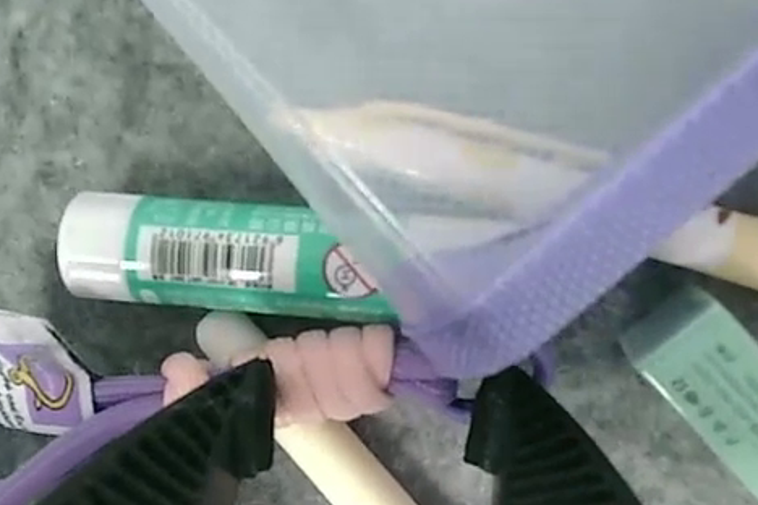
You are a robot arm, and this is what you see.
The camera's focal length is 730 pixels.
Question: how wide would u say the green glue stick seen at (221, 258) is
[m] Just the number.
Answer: 0.019

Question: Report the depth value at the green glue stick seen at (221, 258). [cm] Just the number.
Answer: 12.6

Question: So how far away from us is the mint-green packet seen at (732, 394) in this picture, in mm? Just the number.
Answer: 114

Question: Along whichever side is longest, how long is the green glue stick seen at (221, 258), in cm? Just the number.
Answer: 5.4

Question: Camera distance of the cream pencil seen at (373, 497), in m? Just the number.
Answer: 0.137

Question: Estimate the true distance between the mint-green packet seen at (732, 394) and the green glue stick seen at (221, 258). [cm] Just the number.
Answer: 8.5

